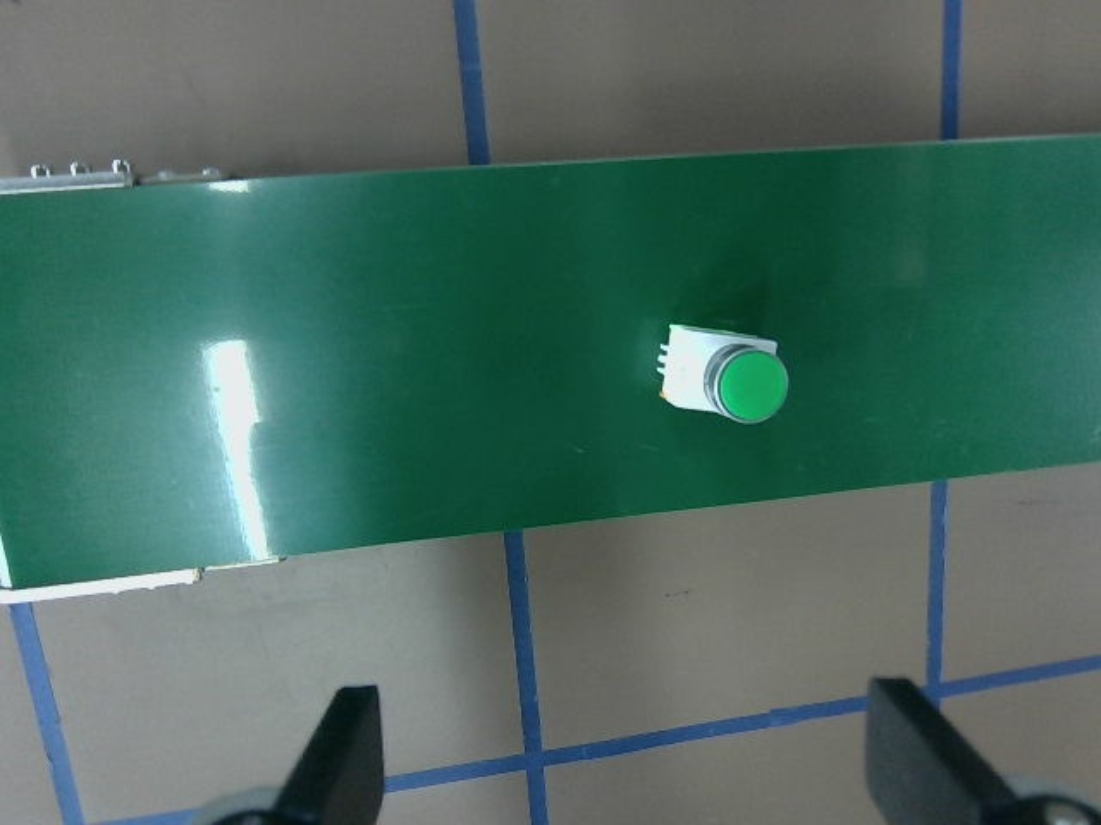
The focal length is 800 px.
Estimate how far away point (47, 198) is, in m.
0.29
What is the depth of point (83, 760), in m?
0.40
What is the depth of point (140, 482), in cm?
31.6
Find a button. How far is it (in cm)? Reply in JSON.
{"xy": [731, 372], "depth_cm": 29.9}
